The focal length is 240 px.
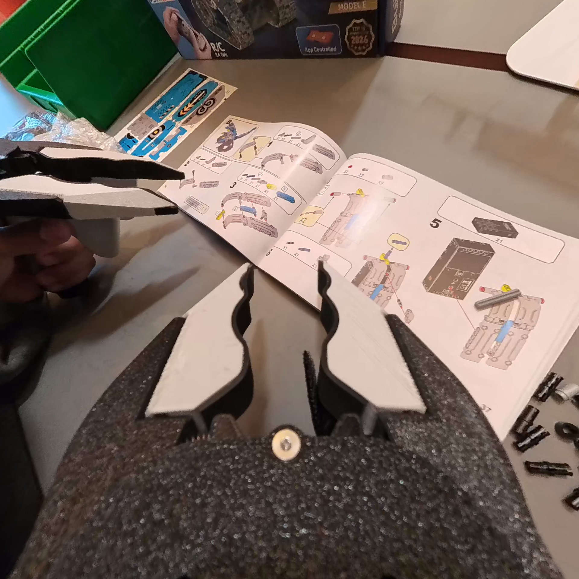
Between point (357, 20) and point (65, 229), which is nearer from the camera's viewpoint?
point (65, 229)

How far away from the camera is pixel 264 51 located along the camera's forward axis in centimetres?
30.8

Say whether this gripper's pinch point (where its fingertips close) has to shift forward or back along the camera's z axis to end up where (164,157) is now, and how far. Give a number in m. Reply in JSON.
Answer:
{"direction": "forward", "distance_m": 0.154}

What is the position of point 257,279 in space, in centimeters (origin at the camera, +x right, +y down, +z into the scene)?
(-2.7, -0.9, 20.5)

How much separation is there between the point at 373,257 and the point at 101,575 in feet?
0.569

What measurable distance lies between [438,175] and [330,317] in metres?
0.167

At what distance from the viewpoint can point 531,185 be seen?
167 millimetres

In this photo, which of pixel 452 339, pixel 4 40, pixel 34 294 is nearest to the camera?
pixel 452 339

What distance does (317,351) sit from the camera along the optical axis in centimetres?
16.9

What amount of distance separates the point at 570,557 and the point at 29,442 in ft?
1.182

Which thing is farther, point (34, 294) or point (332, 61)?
point (332, 61)

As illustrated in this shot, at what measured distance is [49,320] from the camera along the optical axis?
25.7 centimetres

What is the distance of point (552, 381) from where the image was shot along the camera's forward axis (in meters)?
0.125

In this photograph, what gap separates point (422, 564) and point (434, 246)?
0.544 ft

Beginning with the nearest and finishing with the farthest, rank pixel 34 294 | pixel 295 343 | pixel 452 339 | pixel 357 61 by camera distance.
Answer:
pixel 452 339 → pixel 295 343 → pixel 34 294 → pixel 357 61

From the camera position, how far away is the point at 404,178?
0.599ft

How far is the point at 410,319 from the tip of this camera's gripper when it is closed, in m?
0.085

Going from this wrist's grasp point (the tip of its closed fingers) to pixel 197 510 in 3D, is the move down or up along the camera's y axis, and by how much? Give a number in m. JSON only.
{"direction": "down", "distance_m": 0.054}

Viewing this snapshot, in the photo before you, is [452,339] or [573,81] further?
[573,81]

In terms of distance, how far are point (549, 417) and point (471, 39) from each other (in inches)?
12.69

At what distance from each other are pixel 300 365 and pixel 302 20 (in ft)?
1.147

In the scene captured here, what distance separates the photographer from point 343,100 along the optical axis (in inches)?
9.85

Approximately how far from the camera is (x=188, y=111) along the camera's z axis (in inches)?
12.93

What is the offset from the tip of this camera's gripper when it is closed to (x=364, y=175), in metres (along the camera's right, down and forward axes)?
(0.060, -0.075, 0.040)

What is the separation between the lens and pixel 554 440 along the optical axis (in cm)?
12.0

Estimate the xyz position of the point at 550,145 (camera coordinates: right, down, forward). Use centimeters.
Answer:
(18.6, -10.3, 17.3)

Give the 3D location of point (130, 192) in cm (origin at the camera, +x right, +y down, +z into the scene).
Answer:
(-11.1, -6.8, 17.0)
